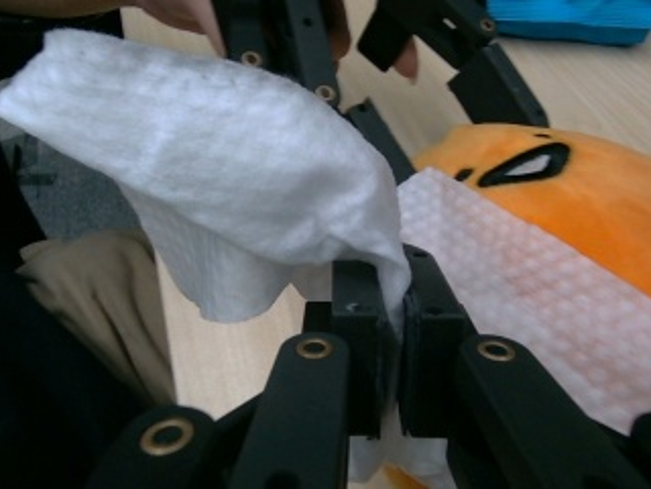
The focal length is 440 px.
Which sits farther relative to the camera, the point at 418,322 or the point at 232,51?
the point at 232,51

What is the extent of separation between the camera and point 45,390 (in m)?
0.241

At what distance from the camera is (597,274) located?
0.093 metres

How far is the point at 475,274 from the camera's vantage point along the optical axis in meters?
0.096

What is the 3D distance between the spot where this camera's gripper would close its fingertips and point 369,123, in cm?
6.3

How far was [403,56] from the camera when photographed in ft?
0.585

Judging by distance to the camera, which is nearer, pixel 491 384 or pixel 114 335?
pixel 491 384

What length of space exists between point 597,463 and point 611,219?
6.6 cm

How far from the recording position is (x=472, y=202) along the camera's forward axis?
11.5 cm

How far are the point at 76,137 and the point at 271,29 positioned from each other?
0.086 meters

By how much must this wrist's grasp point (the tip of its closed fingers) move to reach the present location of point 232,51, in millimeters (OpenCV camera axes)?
(-37, -60, 12)

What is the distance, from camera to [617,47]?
0.289 meters

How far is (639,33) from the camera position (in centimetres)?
27.0

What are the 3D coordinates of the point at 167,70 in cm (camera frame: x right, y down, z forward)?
(-2.7, -3.0, 7.6)

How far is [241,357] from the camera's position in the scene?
0.620ft

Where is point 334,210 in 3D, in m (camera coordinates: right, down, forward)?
(0.002, -0.006, 0.085)

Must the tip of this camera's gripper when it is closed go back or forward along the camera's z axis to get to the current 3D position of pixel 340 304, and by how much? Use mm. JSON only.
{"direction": "back", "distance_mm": 35}

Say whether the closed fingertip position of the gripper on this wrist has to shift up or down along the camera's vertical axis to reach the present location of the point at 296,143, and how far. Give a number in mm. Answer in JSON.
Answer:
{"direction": "up", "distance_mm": 24}

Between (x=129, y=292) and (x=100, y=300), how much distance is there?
0.061 ft

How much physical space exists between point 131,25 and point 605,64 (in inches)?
13.51

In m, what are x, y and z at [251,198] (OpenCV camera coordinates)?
(-0.014, -0.008, 0.082)

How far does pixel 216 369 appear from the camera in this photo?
187mm

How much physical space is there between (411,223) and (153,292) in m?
0.253

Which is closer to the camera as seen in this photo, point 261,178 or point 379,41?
point 261,178

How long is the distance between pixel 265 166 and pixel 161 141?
0.018 meters

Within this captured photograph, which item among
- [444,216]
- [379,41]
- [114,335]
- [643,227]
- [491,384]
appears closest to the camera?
[491,384]

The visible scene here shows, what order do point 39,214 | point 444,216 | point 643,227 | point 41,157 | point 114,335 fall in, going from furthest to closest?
point 41,157
point 39,214
point 114,335
point 444,216
point 643,227
